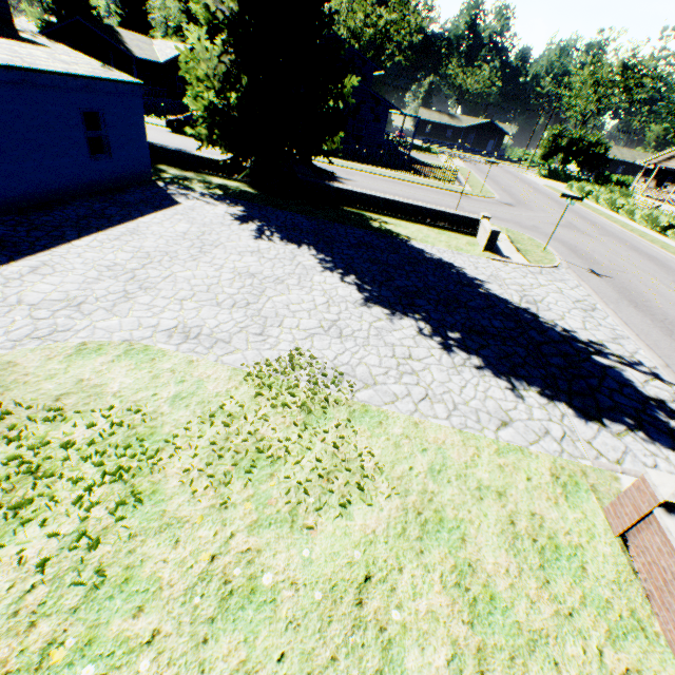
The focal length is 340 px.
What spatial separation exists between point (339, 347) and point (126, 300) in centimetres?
459

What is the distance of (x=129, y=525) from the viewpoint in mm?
3660

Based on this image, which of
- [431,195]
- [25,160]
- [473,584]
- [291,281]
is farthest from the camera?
[431,195]

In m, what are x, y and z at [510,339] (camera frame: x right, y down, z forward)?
(4.39, 0.04, 8.55)

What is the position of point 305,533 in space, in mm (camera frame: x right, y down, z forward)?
(-373, 2267, 3910)

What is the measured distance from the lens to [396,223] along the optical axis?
15.9 meters

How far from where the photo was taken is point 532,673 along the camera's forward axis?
3.22 metres

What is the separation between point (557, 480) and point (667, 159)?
53.0 meters

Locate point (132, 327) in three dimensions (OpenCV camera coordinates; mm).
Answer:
(-3887, -190, 6395)

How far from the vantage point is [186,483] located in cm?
414

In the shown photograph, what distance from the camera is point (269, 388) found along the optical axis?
5660 millimetres

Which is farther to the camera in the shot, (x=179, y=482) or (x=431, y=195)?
(x=431, y=195)

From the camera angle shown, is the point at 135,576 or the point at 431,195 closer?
the point at 135,576

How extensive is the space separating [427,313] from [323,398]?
4.44 m

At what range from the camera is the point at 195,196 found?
1387cm

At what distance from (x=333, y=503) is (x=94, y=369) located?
4298 millimetres

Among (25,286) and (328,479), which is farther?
(25,286)

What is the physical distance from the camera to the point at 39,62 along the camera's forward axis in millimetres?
9906

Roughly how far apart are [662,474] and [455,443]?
2502mm

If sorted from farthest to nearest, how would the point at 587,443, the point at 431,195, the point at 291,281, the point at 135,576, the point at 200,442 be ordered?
the point at 431,195 → the point at 291,281 → the point at 587,443 → the point at 200,442 → the point at 135,576

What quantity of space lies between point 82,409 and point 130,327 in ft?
6.75

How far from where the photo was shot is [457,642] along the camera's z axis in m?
3.32

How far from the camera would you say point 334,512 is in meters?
4.17
